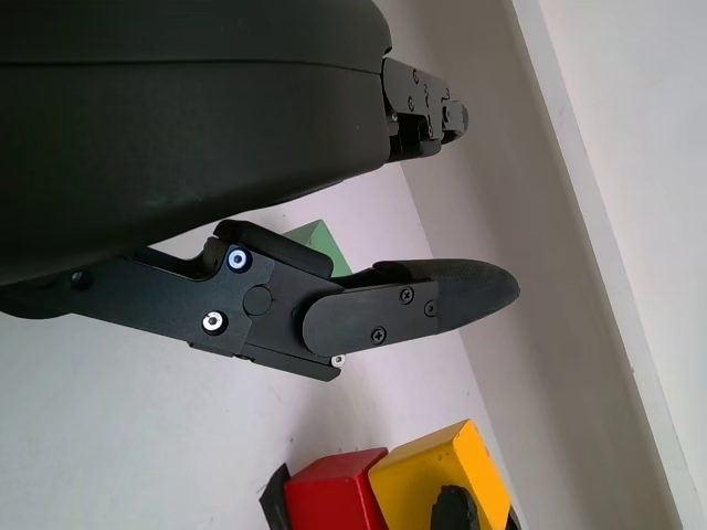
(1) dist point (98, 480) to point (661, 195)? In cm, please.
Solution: 56.3cm
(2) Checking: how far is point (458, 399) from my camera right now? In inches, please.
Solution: 20.4in
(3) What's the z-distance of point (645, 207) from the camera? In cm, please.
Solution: 48.5cm
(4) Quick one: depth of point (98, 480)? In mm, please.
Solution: 144mm
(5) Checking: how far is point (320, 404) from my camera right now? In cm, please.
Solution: 27.0cm
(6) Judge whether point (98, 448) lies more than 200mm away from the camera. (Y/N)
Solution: N
